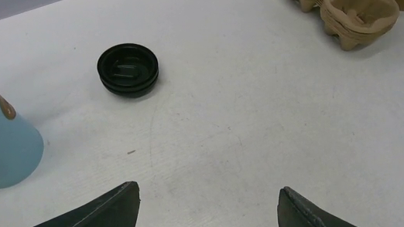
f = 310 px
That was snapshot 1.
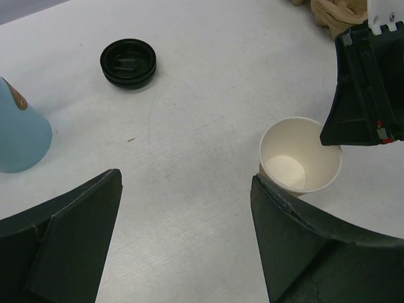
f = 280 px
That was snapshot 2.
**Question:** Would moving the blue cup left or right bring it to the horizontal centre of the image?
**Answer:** Right

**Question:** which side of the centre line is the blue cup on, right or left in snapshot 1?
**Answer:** Left

